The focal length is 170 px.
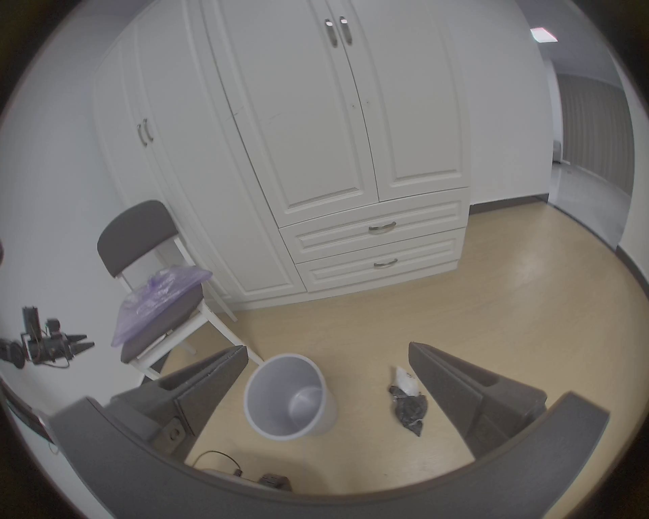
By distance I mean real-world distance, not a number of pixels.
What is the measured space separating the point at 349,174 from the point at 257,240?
17.70 inches

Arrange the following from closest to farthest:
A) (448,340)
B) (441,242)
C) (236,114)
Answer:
(236,114) < (448,340) < (441,242)

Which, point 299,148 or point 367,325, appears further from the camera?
point 367,325

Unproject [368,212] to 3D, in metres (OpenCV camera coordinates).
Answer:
(0.163, -0.177, 0.633)

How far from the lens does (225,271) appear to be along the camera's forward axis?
2.678 ft

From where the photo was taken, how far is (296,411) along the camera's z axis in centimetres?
49.8

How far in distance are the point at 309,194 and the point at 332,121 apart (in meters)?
0.255

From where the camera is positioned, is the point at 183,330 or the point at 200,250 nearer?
the point at 183,330

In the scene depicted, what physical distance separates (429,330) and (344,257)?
18.32 inches

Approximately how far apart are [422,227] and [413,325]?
40.4 cm

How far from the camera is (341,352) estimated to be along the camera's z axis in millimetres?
657

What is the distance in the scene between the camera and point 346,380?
55.6cm

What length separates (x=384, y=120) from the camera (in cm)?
44.6

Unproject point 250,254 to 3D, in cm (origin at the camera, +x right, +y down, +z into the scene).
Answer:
(-33.4, -2.4, 75.3)

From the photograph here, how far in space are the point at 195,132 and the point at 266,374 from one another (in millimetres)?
844

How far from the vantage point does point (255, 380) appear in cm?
41.5

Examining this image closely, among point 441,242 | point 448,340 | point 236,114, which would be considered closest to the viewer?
point 236,114

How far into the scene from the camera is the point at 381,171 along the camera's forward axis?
545 mm

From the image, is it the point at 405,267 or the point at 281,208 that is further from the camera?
the point at 405,267

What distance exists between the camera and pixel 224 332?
0.544m

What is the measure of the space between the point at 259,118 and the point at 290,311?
0.870 meters

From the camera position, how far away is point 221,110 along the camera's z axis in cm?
41.5

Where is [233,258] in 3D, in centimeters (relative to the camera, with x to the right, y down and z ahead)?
(-42.6, -0.7, 76.6)
